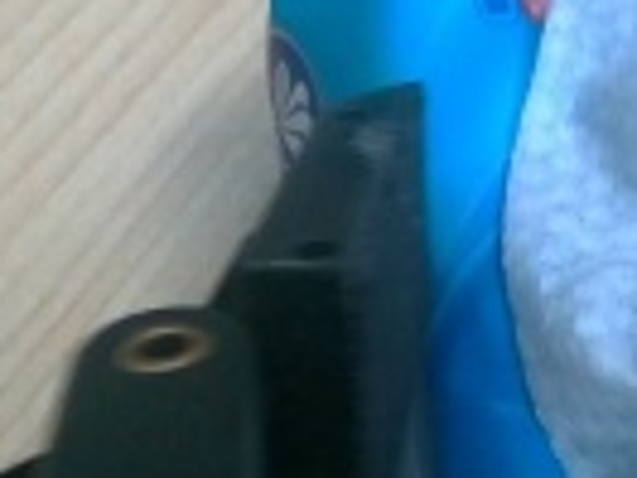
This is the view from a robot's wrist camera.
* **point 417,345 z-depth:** 95 millimetres
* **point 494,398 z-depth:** 93 millimetres
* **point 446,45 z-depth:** 125 millimetres
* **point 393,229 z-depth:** 87 millimetres
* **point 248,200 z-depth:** 187 millimetres
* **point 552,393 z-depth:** 89 millimetres
